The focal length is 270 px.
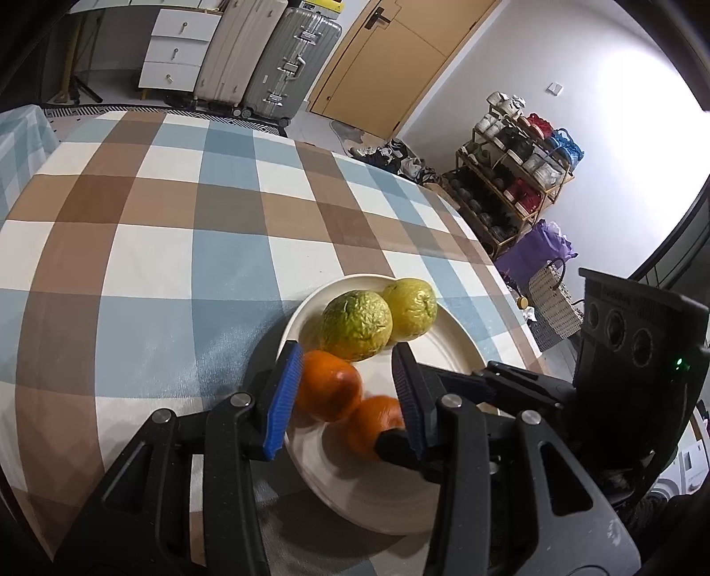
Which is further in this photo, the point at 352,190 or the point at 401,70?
the point at 401,70

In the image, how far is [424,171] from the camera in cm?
208.0

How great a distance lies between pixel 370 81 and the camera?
193.9cm

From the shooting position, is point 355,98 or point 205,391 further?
point 355,98

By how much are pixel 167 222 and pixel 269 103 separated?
63.87 inches

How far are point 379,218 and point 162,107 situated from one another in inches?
63.96

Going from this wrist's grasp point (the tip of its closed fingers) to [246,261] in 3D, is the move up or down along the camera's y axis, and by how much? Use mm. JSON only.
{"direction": "up", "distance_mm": 48}

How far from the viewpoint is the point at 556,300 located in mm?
976

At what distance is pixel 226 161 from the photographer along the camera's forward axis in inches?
11.18

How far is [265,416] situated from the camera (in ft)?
0.228

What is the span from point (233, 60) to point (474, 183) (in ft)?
5.952

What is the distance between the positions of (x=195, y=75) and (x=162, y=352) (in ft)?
5.559

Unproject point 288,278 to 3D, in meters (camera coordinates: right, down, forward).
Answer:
(-0.051, 0.001, 0.231)

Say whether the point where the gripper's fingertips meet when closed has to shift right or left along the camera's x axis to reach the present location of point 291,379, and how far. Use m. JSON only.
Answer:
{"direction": "left", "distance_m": 0.021}

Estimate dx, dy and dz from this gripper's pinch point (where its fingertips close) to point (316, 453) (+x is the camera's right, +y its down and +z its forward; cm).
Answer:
(-2.0, 7.7, 1.5)

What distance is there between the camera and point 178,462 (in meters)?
0.051

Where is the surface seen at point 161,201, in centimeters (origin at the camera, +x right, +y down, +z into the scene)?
(-17.2, -6.9, 20.2)

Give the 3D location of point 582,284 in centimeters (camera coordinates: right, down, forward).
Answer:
(160.6, 4.9, 135.0)

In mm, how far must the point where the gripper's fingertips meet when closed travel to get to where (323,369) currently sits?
26

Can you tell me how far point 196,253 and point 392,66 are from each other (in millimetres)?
2508

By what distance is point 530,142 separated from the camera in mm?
1297

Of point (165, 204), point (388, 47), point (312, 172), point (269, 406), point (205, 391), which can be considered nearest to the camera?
point (269, 406)

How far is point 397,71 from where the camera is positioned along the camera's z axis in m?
1.892

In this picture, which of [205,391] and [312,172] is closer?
[205,391]

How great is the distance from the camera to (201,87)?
44.68 inches

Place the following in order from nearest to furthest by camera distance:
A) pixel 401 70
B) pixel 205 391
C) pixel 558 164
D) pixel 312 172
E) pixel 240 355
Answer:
1. pixel 205 391
2. pixel 240 355
3. pixel 312 172
4. pixel 558 164
5. pixel 401 70

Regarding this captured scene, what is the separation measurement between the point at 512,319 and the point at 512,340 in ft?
0.199
